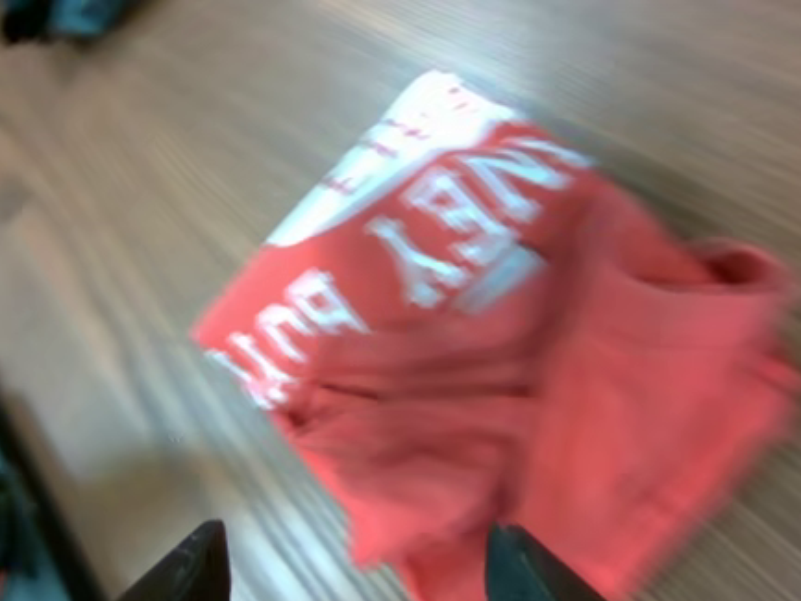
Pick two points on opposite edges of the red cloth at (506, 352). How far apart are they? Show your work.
True size ≈ 17.7 cm
Edge pixels: (356, 205), (689, 532)
Size in pixels = √((689 − 356)² + (532 − 205)²) = 467 px
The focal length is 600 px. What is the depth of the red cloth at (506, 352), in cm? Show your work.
Distance = focal length × true size ÷ size in pixels = 600 × 17.7 ÷ 467 = 22.7 cm
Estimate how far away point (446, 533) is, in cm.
23.6
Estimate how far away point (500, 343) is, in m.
0.231
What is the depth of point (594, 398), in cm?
21.2
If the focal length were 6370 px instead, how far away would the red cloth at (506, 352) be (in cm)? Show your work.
Distance = focal length × true size ÷ size in pixels = 6370 × 17.7 ÷ 467 = 241.4 cm
